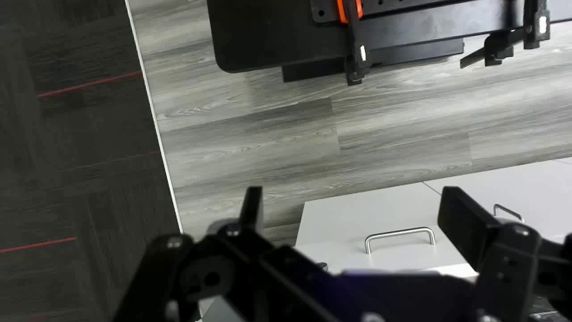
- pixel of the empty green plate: Not in this picture.
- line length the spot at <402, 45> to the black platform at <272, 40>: 6.8 inches.
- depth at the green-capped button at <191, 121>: Not in frame.
